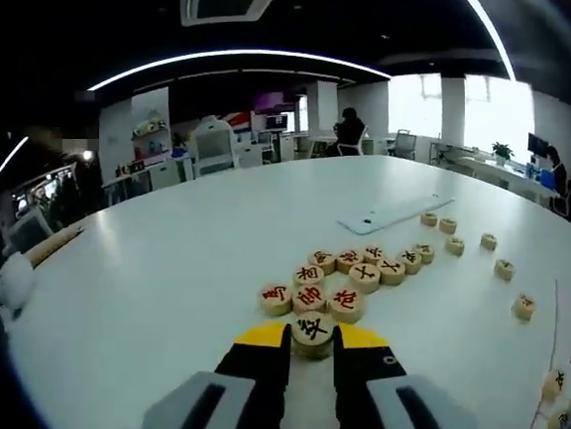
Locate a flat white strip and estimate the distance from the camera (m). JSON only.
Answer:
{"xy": [395, 214], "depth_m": 0.296}

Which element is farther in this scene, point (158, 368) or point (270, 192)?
point (270, 192)

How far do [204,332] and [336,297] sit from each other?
104mm

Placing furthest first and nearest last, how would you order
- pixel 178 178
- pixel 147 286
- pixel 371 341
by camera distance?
1. pixel 178 178
2. pixel 147 286
3. pixel 371 341

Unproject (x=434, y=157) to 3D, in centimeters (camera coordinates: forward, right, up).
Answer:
(369.3, 327.3, 135.5)

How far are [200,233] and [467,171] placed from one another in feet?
15.440

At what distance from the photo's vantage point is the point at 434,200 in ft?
1.139

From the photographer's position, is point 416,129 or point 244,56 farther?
point 416,129

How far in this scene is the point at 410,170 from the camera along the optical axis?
631 mm

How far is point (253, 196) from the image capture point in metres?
0.432

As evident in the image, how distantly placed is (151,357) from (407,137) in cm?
451.8

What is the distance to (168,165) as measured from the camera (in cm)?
249.0

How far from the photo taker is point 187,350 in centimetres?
11.5

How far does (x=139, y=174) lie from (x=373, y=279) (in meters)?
3.373

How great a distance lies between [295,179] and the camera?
0.542 metres

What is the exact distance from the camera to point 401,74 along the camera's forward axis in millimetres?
3977

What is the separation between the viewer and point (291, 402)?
8.0cm

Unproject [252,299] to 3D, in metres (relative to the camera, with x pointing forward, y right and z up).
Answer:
(0.163, -0.029, -0.070)
